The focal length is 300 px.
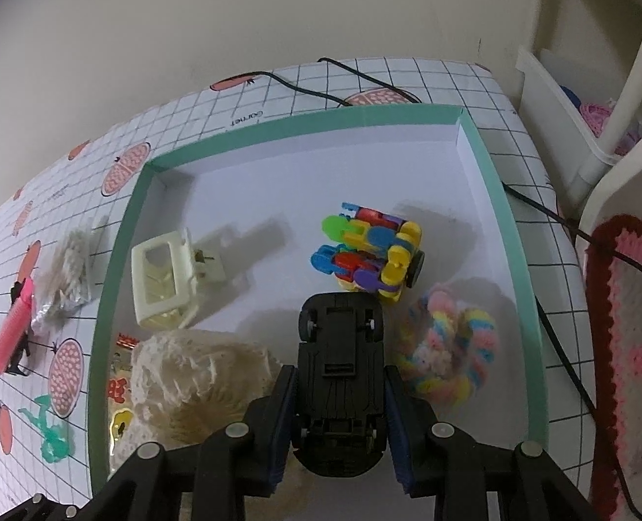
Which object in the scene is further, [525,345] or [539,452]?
[525,345]

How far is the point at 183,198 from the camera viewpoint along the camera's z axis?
0.676ft

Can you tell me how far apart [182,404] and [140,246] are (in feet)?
0.332

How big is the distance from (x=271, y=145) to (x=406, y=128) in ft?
0.295

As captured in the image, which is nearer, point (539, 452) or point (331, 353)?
point (539, 452)

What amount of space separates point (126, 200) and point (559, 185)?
42.8cm

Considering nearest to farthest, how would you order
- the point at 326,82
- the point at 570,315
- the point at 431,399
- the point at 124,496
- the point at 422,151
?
1. the point at 124,496
2. the point at 431,399
3. the point at 570,315
4. the point at 422,151
5. the point at 326,82

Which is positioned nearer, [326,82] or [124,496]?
[124,496]

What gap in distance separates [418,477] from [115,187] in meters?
0.330

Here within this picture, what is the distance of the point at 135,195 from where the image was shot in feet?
0.609

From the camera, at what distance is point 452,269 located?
0.471ft

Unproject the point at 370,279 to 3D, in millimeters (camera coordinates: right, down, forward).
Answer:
(20, 8, 118)

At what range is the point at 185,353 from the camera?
0.362 ft

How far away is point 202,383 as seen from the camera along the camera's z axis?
104 mm

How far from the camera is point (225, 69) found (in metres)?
0.346

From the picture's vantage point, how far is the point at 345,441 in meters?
0.090

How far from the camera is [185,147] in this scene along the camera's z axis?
19.3cm

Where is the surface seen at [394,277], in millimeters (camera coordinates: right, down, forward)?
(28, 6, 115)

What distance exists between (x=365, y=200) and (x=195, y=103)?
9.60 inches

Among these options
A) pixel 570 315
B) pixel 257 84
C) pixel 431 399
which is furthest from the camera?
pixel 257 84

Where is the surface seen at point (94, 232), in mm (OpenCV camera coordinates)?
(-216, -34, 228)

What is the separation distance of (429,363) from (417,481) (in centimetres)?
5.2

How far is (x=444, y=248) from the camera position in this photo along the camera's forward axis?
0.149 metres
